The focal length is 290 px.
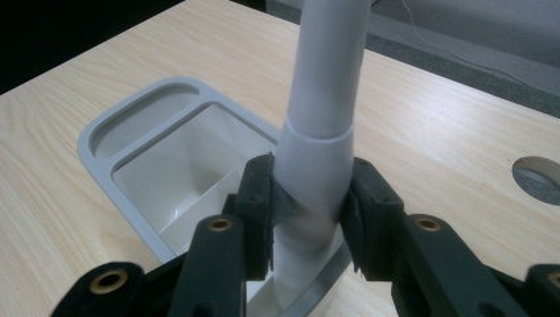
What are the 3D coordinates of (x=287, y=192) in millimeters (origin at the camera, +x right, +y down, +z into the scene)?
(2, 10, 88)

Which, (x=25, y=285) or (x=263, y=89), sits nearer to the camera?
(x=25, y=285)

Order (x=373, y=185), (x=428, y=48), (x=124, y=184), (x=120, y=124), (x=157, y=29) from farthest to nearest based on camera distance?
1. (x=428, y=48)
2. (x=157, y=29)
3. (x=120, y=124)
4. (x=124, y=184)
5. (x=373, y=185)

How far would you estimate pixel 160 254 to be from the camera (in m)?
0.111

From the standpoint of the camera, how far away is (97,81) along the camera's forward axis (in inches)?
14.64

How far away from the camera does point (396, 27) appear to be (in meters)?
1.584

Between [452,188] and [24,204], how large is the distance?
388mm

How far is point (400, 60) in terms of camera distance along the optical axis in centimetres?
141.5

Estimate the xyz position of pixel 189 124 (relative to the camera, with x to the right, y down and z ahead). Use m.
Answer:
(-0.052, -0.019, 0.166)

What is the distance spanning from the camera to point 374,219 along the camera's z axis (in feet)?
0.242

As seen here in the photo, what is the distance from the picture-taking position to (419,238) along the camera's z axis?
0.209 feet

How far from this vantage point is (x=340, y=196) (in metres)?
0.089

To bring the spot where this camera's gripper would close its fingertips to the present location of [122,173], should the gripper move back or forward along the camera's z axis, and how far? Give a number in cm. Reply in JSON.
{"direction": "forward", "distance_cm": 3.0}

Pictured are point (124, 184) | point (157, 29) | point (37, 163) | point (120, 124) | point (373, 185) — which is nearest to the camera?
point (373, 185)

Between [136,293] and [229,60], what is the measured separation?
0.362 m

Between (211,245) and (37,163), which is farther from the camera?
(37,163)

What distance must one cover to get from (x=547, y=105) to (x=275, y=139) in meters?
1.531

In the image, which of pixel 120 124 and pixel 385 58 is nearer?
pixel 120 124

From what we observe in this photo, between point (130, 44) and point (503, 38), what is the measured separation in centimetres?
176.4

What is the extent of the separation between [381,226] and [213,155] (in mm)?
163

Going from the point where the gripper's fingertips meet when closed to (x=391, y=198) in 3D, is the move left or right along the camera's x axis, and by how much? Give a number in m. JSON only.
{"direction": "right", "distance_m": 0.020}

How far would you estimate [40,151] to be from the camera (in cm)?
30.5

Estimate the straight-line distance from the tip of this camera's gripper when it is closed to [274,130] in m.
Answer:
0.042

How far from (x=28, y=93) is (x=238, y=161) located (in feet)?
1.129

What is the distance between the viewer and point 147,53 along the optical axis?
15.81 inches

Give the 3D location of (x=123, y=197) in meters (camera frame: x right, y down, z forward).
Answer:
(-0.070, 0.018, 0.128)

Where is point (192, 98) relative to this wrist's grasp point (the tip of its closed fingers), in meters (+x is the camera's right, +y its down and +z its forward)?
(-0.062, -0.043, 0.063)
